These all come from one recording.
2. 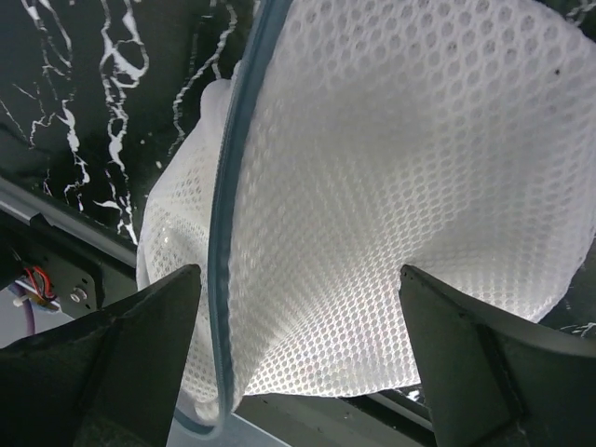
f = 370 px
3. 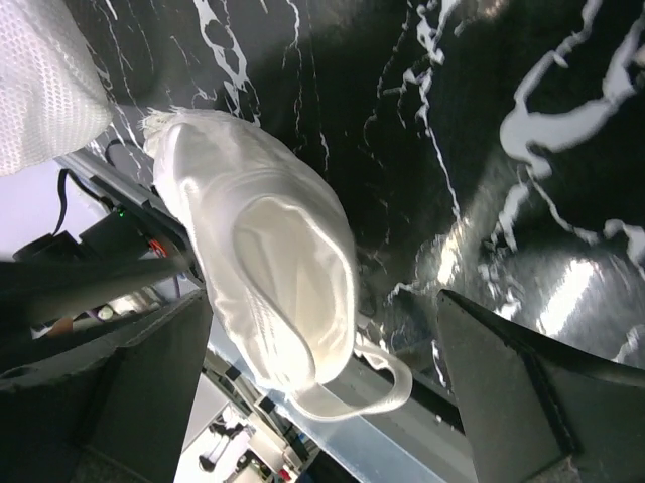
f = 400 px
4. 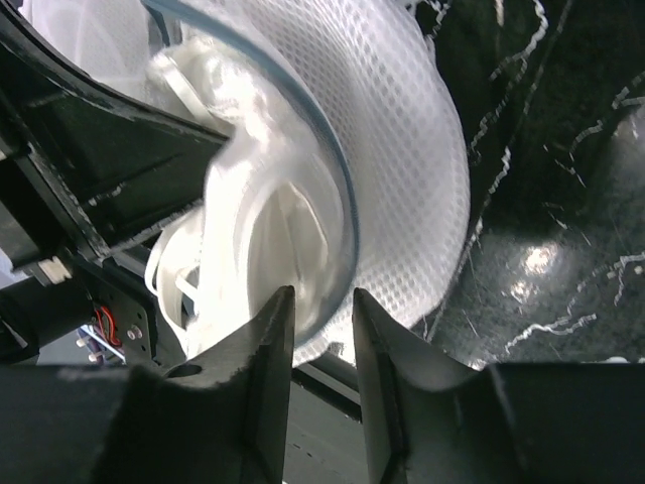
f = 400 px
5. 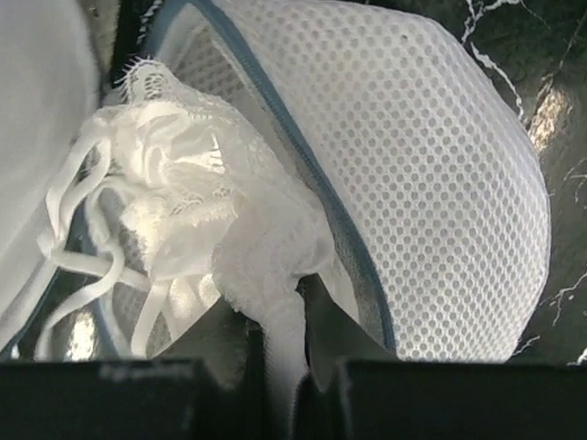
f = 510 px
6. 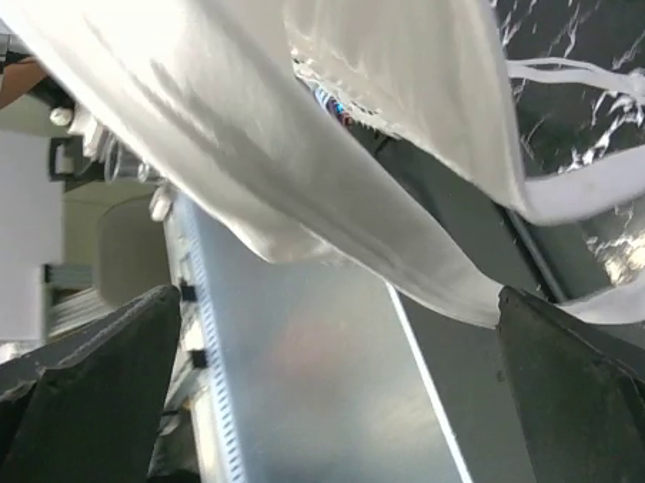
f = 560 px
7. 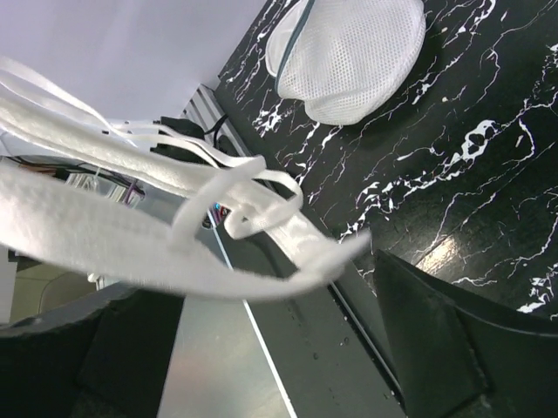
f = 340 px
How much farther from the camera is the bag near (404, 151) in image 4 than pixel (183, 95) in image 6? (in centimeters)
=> 3.7
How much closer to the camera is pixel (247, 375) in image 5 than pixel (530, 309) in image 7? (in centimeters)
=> 19.5
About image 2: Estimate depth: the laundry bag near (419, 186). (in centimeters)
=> 13.1
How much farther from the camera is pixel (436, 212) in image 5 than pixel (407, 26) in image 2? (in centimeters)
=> 8.6
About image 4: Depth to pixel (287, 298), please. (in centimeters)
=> 13.4
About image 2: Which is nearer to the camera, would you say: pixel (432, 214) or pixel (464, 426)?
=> pixel (464, 426)
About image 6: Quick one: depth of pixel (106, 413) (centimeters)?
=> 10.5
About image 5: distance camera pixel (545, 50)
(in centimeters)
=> 20.1
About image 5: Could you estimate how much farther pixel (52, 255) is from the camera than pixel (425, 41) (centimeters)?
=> 3.2
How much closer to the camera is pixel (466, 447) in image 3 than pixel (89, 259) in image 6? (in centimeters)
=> 212.0
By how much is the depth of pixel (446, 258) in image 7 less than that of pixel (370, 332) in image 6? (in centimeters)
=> 17.8
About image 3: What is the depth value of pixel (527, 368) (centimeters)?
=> 8.2
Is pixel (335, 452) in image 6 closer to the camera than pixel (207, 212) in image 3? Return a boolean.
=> false
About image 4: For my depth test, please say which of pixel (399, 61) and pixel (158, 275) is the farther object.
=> pixel (158, 275)
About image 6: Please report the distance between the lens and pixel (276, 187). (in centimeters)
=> 11.9
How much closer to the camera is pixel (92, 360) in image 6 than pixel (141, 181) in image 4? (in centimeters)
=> 6.9
